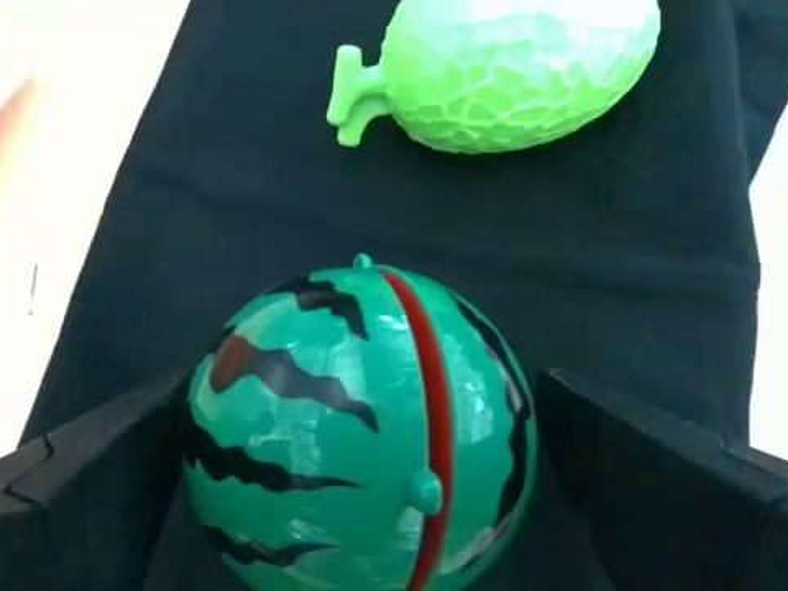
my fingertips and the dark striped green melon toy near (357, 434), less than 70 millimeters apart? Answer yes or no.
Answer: yes
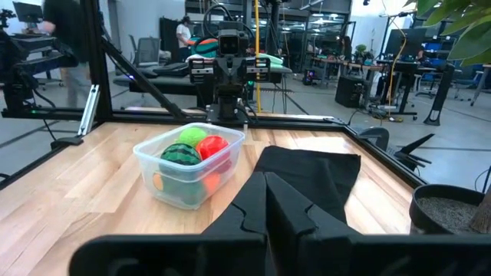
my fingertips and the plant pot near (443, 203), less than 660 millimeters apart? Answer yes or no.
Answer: yes
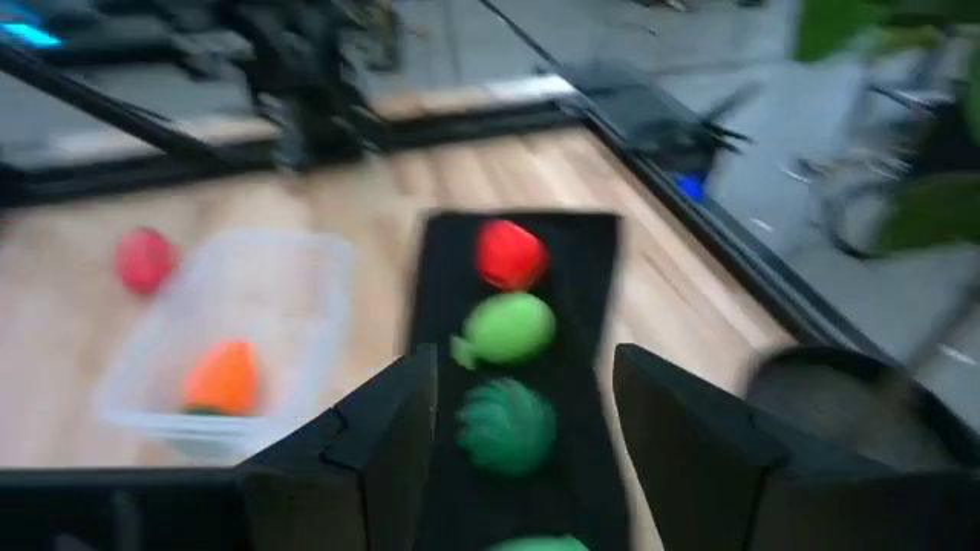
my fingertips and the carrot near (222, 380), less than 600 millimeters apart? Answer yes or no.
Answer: yes
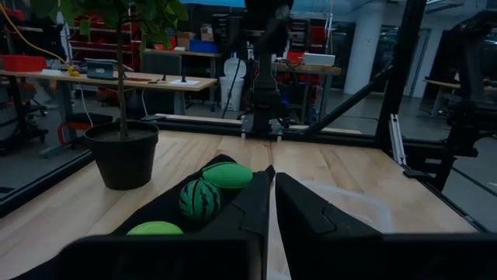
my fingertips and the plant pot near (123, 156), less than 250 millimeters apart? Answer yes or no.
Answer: no
